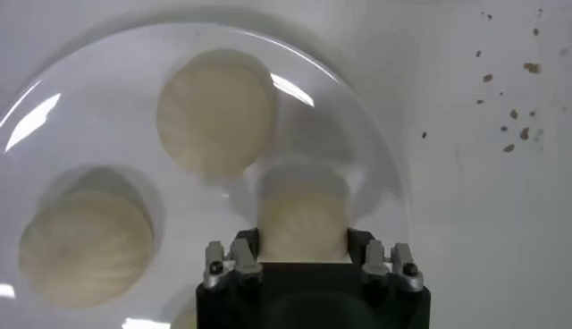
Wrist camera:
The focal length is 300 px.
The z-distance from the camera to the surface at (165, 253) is 234 millimeters.
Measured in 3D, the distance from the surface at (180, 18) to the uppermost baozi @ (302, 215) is 174 millimeters.
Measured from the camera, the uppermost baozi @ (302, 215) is 226 millimeters away.
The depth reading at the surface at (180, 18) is 220 millimeters.
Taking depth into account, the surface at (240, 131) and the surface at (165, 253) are 114 millimeters apart.
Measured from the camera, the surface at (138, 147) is 224 millimeters away.
